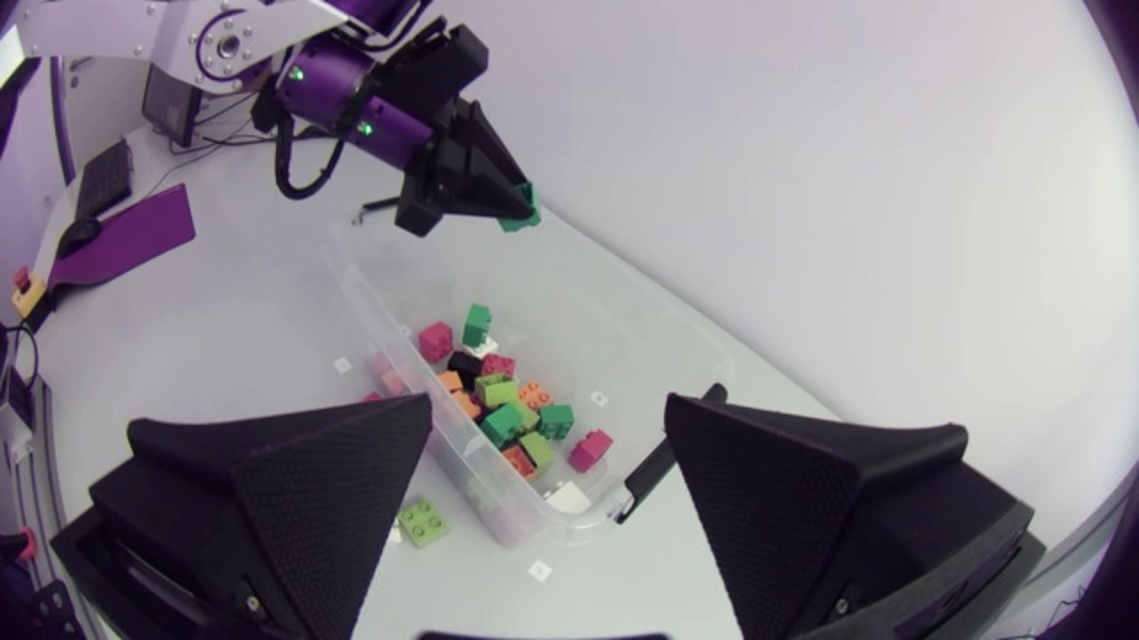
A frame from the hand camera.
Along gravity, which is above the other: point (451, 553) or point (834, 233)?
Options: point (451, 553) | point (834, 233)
point (834, 233)
